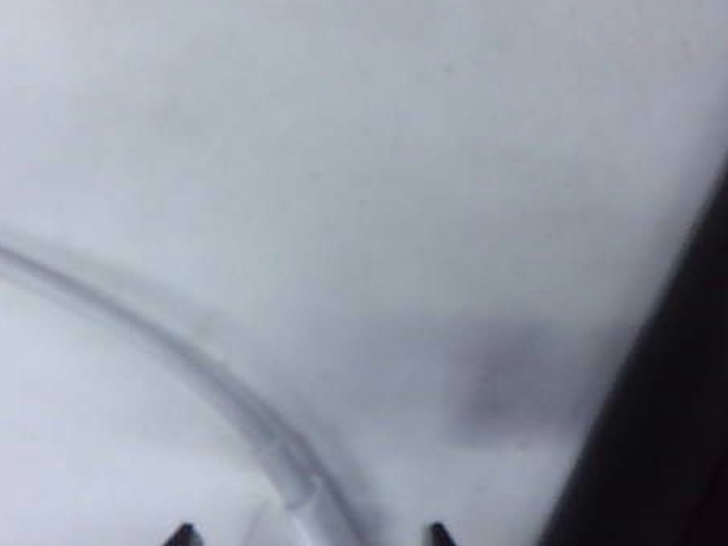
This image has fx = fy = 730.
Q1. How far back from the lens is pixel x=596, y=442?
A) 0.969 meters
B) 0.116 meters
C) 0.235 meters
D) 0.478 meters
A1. B) 0.116 meters

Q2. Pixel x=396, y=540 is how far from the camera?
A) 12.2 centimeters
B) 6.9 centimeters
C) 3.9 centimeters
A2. A) 12.2 centimeters

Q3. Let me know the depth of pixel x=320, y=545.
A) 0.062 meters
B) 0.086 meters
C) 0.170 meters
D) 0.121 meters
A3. D) 0.121 meters

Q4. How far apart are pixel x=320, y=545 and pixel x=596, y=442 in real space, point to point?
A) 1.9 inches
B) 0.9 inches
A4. A) 1.9 inches

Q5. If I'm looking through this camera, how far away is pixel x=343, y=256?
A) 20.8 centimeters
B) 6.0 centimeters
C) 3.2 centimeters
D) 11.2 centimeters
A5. D) 11.2 centimeters

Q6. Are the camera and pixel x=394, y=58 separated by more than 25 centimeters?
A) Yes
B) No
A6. B) No

